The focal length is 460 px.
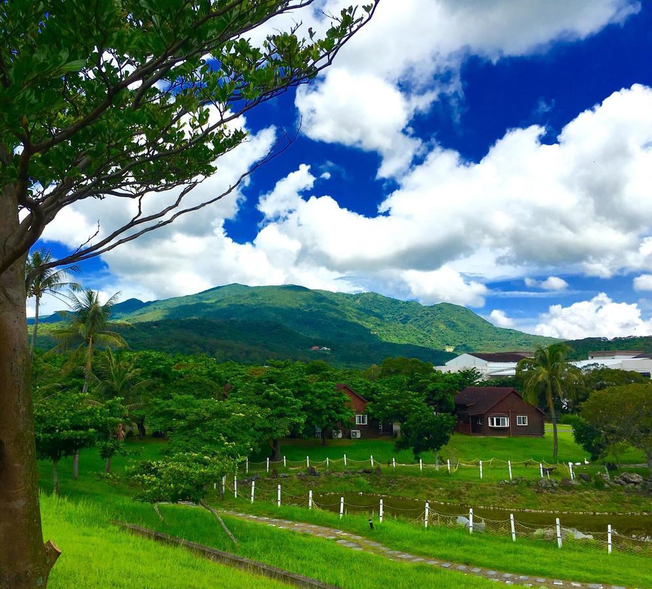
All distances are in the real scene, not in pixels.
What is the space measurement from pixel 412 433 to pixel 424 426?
1709 mm

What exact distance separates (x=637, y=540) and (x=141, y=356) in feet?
142

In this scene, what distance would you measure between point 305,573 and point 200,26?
13.1 m

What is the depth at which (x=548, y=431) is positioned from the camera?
196ft

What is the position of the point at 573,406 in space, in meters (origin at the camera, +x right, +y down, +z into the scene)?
(35.07, 15.84, 65.38)

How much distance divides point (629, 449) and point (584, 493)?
1922 centimetres

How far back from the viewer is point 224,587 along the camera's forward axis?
983cm

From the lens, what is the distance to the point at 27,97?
3.81 meters

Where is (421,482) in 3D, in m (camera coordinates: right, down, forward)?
(6.78, 13.30, 32.56)

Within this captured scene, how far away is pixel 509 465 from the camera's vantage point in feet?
115

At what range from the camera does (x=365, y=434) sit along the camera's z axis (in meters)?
54.0

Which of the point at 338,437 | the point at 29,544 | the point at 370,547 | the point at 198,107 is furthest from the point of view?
the point at 338,437

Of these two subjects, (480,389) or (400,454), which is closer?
(400,454)

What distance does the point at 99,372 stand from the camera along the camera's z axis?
43875mm

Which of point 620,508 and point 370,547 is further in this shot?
point 620,508

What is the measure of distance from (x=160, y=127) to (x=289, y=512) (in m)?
21.0

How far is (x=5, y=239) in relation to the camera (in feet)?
20.1

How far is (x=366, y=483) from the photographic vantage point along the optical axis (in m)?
32.4

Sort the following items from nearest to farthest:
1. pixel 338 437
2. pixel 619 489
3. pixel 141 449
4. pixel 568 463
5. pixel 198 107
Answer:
pixel 198 107 → pixel 141 449 → pixel 619 489 → pixel 568 463 → pixel 338 437

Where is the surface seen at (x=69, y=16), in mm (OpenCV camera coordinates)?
(-2506, -2717, 4504)

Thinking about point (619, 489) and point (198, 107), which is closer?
point (198, 107)

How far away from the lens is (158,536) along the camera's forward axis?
47.9 ft

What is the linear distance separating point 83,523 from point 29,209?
13396mm
